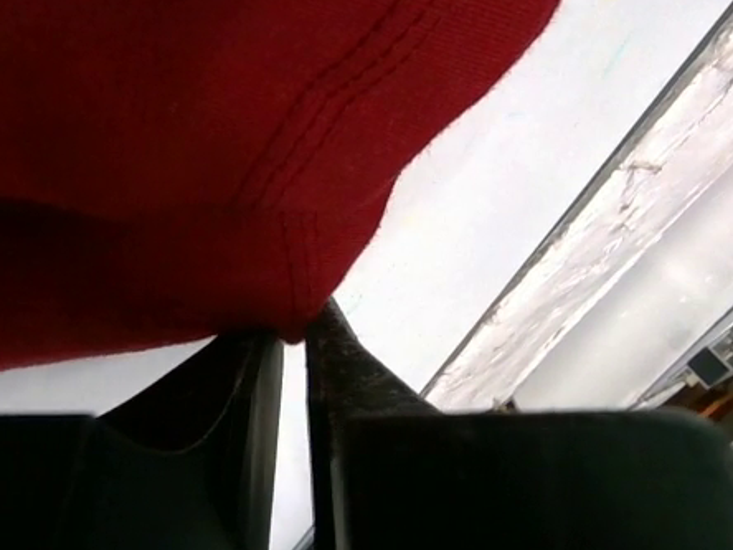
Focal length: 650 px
Relative to the end effector, the red cloth at (124, 68) falls on the left.
From the viewpoint of this photo, the red cloth at (124, 68) is 7.4 centimeters away.
